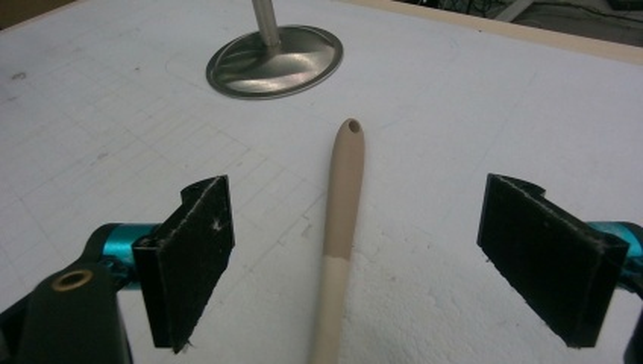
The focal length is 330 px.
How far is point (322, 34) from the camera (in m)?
0.372
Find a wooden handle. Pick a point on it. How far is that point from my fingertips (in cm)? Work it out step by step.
Where the fingertips would meet: at (347, 200), depth ≈ 11.2 cm
Wooden handle: at (346, 163), depth ≈ 22.6 cm
Ahead = object depth − fingertip depth = 22.6 − 11.2 = 11.4 cm
Right of the fingertips ≈ 0.8 cm
Down from the fingertips ≈ -1.9 cm
Distance = √(ahead² + right² + down²) = √(11.4² + 0.8² + (-1.9)²) = 11.6 cm
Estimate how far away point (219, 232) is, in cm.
9.0
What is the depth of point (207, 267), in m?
0.081
